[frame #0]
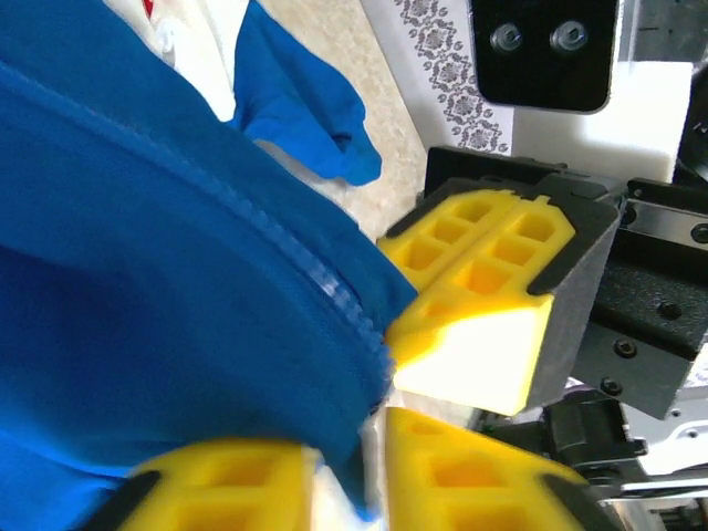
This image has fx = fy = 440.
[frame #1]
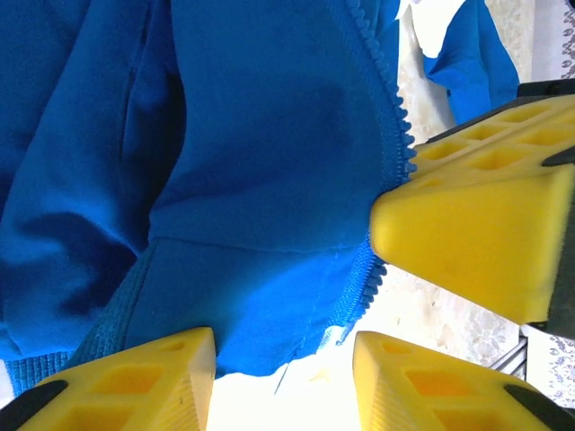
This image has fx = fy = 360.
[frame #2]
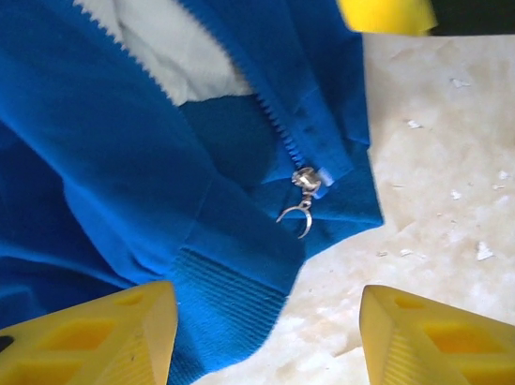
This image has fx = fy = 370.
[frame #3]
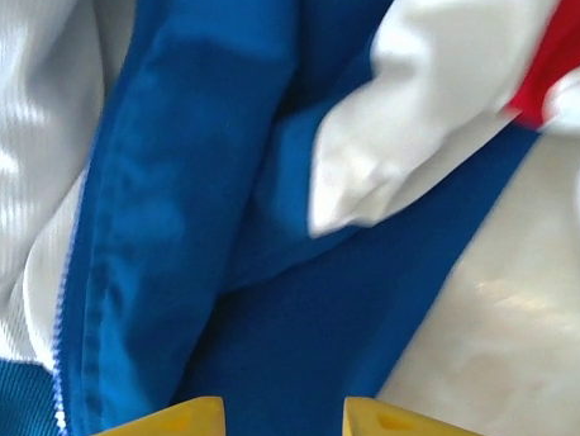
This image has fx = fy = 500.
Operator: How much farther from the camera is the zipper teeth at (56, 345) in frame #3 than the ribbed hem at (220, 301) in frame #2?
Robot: 5.2 centimetres
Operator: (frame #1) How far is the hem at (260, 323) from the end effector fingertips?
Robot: 1.2 centimetres
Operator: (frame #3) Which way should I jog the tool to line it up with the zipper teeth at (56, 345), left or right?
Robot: Left
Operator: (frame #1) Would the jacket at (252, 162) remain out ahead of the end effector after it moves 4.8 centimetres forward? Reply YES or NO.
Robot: NO
